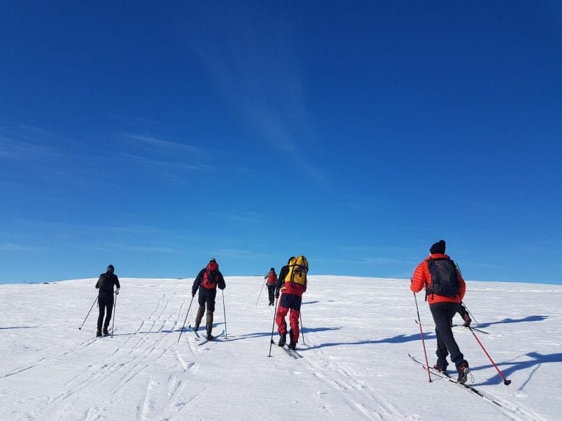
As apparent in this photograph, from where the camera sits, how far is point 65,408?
4430 mm

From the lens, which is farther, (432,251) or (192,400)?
(432,251)

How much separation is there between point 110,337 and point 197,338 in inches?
97.6

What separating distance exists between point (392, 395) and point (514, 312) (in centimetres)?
1332

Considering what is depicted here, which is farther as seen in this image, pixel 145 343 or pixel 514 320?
pixel 514 320

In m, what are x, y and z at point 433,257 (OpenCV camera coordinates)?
(2.39, 0.74, 6.05)

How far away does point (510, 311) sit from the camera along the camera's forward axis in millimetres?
15875

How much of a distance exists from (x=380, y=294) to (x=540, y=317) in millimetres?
12174

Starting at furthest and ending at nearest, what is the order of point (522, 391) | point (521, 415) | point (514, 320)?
point (514, 320), point (522, 391), point (521, 415)

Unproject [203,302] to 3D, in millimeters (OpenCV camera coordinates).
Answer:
(-2151, 2559, 10781)

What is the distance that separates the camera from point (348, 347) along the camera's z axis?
28.7 ft

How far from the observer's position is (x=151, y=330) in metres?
12.0

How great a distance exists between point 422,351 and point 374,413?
4480 millimetres

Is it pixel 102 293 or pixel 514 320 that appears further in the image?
pixel 514 320

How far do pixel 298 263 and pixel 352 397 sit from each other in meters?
4.29

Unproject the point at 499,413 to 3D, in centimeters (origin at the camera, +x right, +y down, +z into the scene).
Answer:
(250, 232, 443)

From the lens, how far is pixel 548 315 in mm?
14656

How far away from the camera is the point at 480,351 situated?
8.25m

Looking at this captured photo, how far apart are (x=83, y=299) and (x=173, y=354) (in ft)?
58.5

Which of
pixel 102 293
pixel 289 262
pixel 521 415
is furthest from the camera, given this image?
pixel 102 293

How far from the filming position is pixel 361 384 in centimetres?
558

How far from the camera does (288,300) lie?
8.90 m

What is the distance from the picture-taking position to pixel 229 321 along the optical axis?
13.9m
